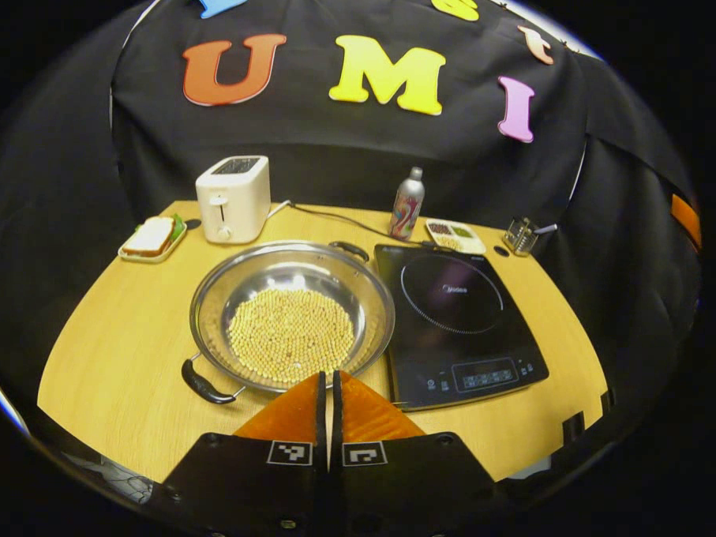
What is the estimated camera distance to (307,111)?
22.26 inches

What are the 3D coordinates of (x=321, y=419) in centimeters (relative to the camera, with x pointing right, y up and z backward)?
(-1.4, -7.4, -9.0)

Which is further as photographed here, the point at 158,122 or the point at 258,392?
the point at 158,122

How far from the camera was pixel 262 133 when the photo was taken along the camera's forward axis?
22.93 inches

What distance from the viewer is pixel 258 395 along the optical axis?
0.245 m

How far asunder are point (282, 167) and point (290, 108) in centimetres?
20.8

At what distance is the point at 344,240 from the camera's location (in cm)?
55.2

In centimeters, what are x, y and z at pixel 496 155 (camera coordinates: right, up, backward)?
(48.9, 43.7, -69.7)

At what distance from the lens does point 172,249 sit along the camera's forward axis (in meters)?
0.417

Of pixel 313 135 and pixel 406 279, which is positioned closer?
pixel 406 279

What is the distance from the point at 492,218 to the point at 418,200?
49.3 centimetres

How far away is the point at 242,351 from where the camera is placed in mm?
283

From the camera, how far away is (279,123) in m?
0.573

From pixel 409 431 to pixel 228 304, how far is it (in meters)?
0.322

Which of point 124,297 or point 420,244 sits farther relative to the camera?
point 420,244

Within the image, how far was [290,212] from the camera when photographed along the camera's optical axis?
62.2 cm

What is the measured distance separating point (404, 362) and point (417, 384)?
0.035m
